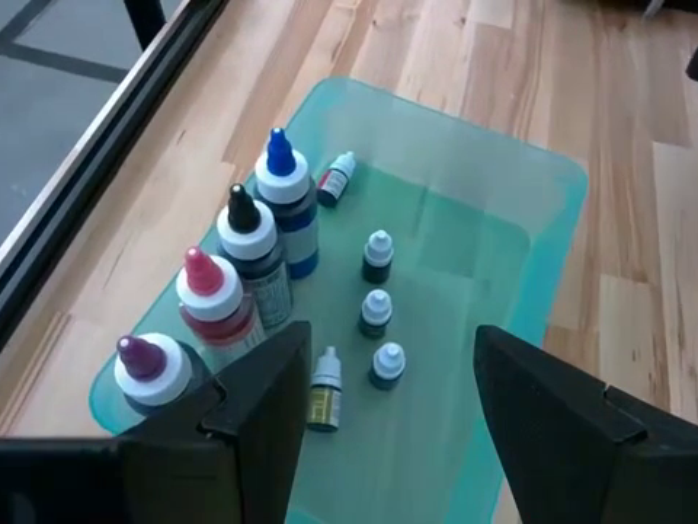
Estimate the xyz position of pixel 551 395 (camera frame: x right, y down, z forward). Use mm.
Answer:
(32, 21, 73)

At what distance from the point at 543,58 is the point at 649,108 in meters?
0.105

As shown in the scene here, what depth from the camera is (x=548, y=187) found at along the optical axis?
301 mm

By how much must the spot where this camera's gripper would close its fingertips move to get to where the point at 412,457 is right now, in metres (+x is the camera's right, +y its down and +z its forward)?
(0.024, 0.091, 0.157)

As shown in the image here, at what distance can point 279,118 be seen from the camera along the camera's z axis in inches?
15.58

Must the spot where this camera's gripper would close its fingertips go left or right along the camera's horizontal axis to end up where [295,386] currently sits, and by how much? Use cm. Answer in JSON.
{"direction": "left", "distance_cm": 2.2}

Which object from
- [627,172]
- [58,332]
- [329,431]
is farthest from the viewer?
[627,172]

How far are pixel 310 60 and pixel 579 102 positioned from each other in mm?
246

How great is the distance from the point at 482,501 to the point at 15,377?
0.283m

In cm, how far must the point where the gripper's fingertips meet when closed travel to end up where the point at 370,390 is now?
18.6

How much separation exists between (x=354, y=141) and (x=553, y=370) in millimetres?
318

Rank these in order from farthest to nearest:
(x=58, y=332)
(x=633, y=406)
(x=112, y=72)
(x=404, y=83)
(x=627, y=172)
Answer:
(x=112, y=72), (x=404, y=83), (x=627, y=172), (x=58, y=332), (x=633, y=406)

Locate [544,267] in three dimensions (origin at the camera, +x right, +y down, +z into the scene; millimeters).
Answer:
(139, 4, 330)

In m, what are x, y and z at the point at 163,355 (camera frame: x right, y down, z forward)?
(-0.076, 0.038, 0.193)

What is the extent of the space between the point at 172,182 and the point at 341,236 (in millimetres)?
137

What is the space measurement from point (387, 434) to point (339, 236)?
14.0 centimetres

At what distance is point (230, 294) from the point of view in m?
0.212

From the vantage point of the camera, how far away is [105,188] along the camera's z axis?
13.96 inches

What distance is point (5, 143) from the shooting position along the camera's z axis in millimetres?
1497

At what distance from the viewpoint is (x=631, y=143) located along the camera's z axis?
39.3cm

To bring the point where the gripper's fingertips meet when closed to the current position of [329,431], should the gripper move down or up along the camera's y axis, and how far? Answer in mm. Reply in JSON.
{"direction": "down", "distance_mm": 78}

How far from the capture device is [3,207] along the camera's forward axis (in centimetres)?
137.3

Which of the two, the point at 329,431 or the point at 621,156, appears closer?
the point at 329,431

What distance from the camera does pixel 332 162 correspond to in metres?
0.368

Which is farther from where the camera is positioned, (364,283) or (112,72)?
(112,72)

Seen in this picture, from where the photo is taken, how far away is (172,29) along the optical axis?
16.97 inches
